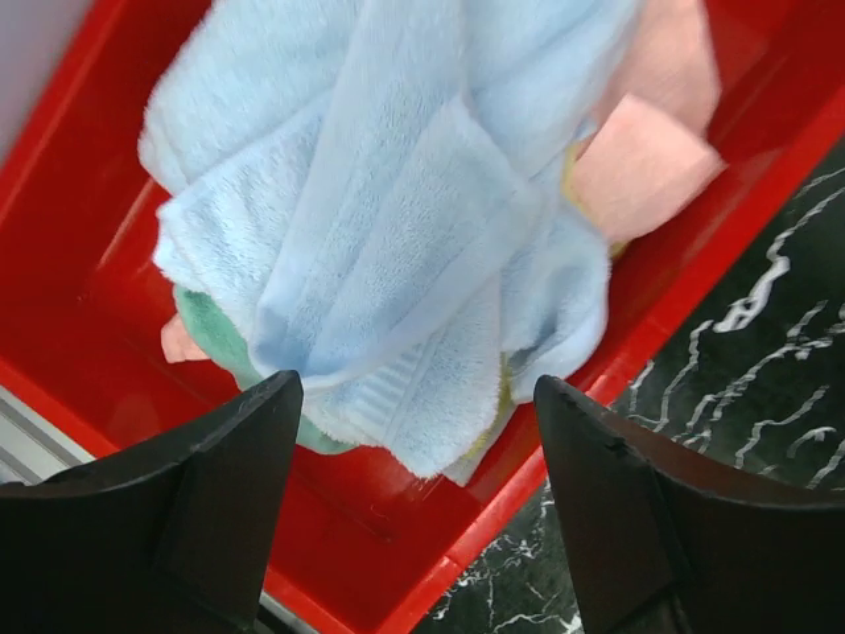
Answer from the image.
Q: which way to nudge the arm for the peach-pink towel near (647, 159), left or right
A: right
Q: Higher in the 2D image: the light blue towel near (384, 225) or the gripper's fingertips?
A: The light blue towel near (384, 225)
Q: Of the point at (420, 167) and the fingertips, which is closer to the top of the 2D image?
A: The point at (420, 167)
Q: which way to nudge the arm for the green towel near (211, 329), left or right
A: left
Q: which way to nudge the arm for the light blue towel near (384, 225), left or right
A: left
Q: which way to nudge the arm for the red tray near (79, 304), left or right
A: left
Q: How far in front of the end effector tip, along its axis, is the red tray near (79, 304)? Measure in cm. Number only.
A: 13.1
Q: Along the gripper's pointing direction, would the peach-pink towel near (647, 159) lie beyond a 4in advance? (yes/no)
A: Yes
